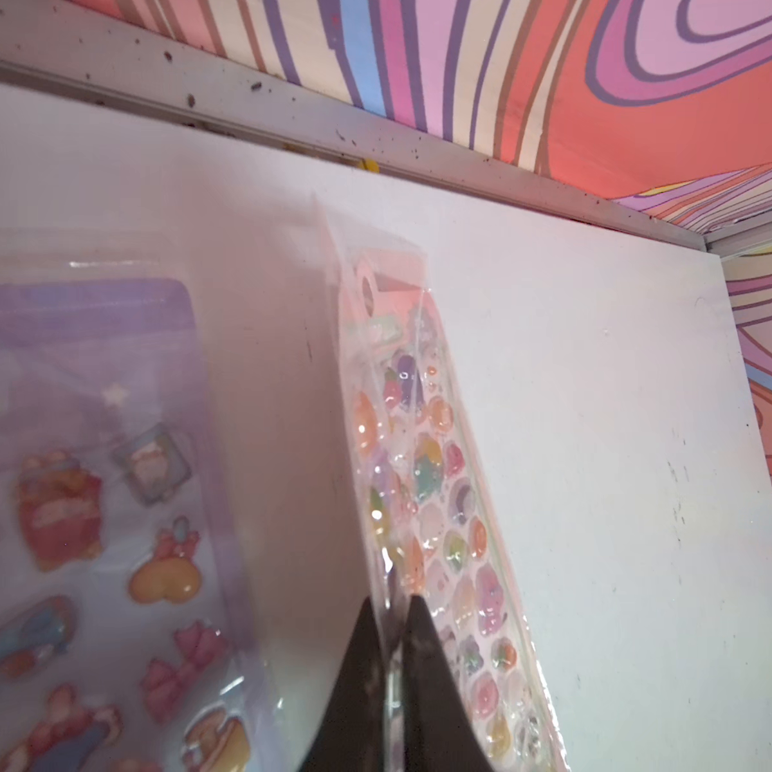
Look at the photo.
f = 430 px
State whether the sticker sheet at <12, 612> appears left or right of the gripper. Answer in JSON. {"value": "left"}
